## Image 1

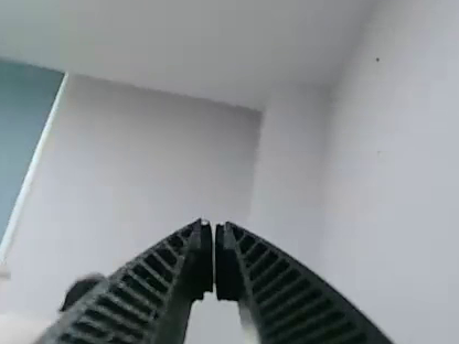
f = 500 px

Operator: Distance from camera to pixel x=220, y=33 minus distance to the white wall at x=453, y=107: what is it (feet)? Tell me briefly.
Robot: Estimated 2.4 feet.
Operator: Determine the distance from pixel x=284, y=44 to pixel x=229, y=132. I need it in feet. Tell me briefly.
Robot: Around 1.5 feet, point to point.
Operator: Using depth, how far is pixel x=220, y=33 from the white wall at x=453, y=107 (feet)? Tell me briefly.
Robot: Roughly 3.0 feet.
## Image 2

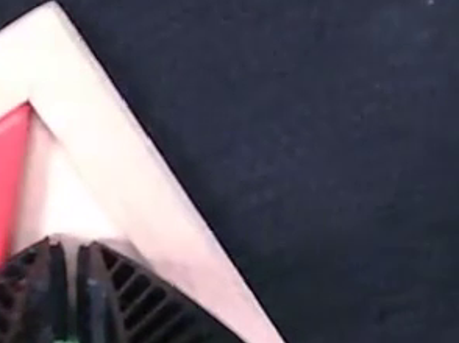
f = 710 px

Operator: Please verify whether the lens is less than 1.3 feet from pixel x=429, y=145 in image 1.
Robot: No
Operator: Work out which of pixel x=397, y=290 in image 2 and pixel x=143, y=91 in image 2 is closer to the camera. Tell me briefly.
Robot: Pixel x=143, y=91 in image 2.
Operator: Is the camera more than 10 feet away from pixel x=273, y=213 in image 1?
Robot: No
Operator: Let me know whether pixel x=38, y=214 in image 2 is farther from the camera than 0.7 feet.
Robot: No
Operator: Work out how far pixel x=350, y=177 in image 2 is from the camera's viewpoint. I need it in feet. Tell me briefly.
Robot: About 0.4 feet.
